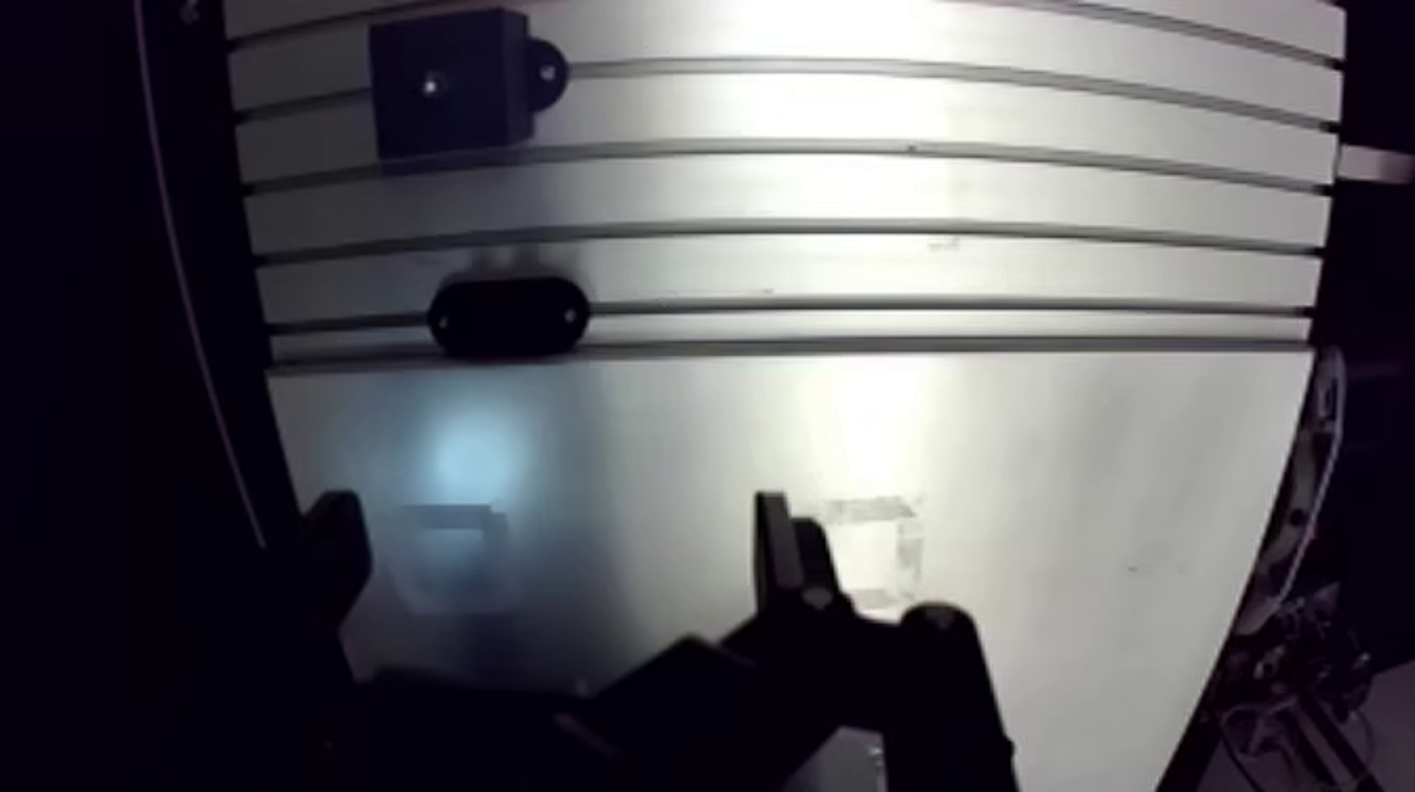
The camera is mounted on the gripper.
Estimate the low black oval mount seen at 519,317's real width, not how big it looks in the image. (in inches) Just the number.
1.9
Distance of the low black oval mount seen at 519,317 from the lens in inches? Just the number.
19.5
